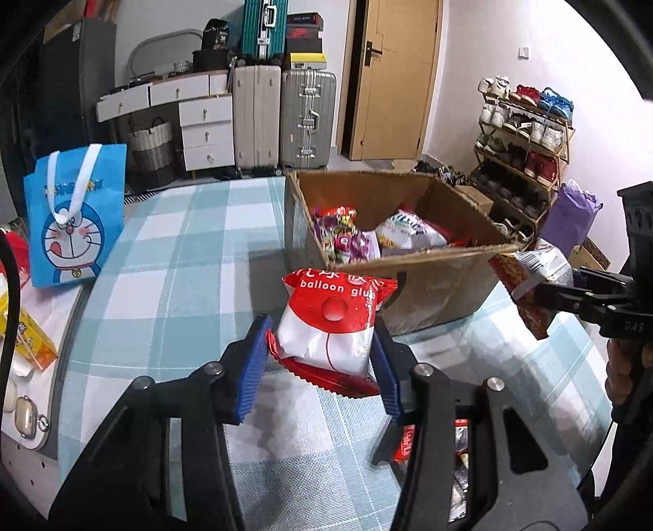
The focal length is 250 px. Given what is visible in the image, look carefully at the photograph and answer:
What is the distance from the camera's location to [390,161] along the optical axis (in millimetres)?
2675

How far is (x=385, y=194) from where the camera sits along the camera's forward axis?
360mm

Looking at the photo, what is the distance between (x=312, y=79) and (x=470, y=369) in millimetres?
1884

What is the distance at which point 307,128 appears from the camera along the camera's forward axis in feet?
5.560

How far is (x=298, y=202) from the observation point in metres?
0.258

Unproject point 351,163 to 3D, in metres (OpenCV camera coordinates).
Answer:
(0.323, -0.937, 2.400)

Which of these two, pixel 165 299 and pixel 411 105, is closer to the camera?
pixel 165 299

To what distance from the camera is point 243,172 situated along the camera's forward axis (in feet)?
5.865

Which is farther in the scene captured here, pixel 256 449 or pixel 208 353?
pixel 208 353

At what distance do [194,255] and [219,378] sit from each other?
1.116ft

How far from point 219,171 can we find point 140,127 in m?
0.864

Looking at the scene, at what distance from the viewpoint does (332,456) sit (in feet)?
0.556

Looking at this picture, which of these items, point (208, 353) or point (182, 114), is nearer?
point (208, 353)

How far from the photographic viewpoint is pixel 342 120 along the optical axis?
2419 mm

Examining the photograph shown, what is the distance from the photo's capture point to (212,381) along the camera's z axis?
66 millimetres

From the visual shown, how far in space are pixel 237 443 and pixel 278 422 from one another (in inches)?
1.74

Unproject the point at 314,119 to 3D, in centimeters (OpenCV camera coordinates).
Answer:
(-3.1, -101.4, 166.7)
